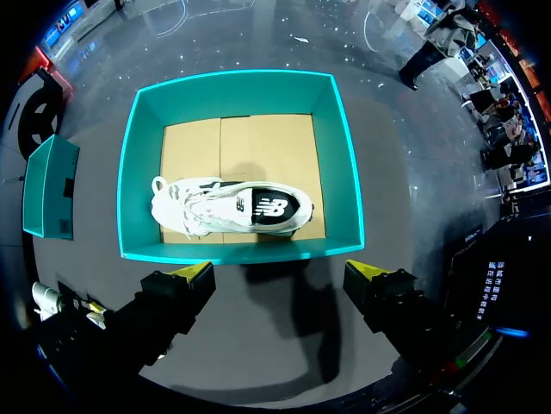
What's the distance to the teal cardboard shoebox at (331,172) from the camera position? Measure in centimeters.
Approx. 32.3 centimeters
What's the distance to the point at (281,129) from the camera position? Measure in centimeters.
Approx. 38.4 centimeters
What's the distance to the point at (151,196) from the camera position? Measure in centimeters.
Approx. 30.3 centimeters
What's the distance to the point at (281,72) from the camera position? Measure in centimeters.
Approx. 25.7 centimeters
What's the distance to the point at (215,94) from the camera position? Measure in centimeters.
Approx. 29.0 centimeters
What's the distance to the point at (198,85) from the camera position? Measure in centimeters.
Approx. 25.7 centimeters
